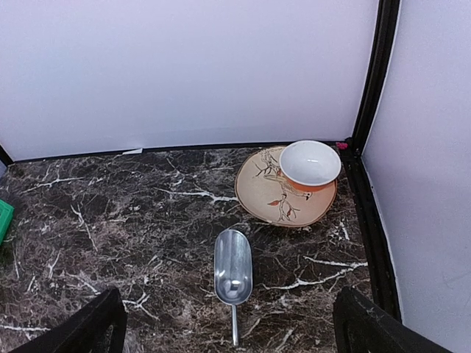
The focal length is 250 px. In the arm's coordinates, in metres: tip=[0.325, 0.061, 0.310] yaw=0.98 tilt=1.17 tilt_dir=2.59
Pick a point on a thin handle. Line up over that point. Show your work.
Thin handle: pixel (234, 308)
Going straight down, the gripper lands at: (250, 345)
Error right in the picture ≈ -0.023 m
Error up in the picture ≈ 0.061 m
Picture right, in the arm's axes = (cos(yaw), sin(yaw)) = (cos(0.98), sin(0.98)) = (0.557, 0.830)
Picture up, in the arm's axes = (-sin(yaw), cos(yaw)) = (-0.830, 0.557)
Move = error right × picture right + error up × picture up = -0.023 × (0.557, 0.830) + 0.061 × (-0.830, 0.557) = (-0.063, 0.015) m
Target = tip + move = (0.325, 0.061) + (-0.063, 0.015) = (0.262, 0.076) m
Distance to move = √((-0.063)² + 0.015²) = 0.065 m
Already lined up (within 0.02 m)? 0.065 ≥ 0.02, so no
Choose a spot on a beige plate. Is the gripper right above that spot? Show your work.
Beige plate: pixel (263, 193)
Going straight down, the gripper lands at: (250, 345)
Error right in the picture ≈ 0.038 m
Error up in the picture ≈ 0.277 m
Picture right, in the arm's axes = (cos(yaw), sin(yaw)) = (cos(0.98), sin(0.98)) = (0.557, 0.830)
Picture up, in the arm's axes = (-sin(yaw), cos(yaw)) = (-0.830, 0.557)
Move = error right × picture right + error up × picture up = 0.038 × (0.557, 0.830) + 0.277 × (-0.830, 0.557) = (-0.209, 0.186) m
Target = tip + move = (0.325, 0.061) + (-0.209, 0.186) = (0.116, 0.247) m
Distance to move = √((-0.209)² + 0.186²) = 0.280 m
Lined up (within 0.02 m)? 0.280 ≥ 0.02, so no
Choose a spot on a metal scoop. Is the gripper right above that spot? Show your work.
Metal scoop: pixel (232, 254)
Going straight down, the gripper lands at: (250, 345)
Error right in the picture ≈ -0.020 m
Error up in the picture ≈ 0.134 m
Picture right, in the arm's axes = (cos(yaw), sin(yaw)) = (cos(0.98), sin(0.98)) = (0.557, 0.830)
Picture up, in the arm's axes = (-sin(yaw), cos(yaw)) = (-0.830, 0.557)
Move = error right × picture right + error up × picture up = -0.020 × (0.557, 0.830) + 0.134 × (-0.830, 0.557) = (-0.122, 0.058) m
Target = tip + move = (0.325, 0.061) + (-0.122, 0.058) = (0.203, 0.119) m
Distance to move = √((-0.122)² + 0.058²) = 0.135 m
Lined up (within 0.02 m)? 0.135 ≥ 0.02, so no
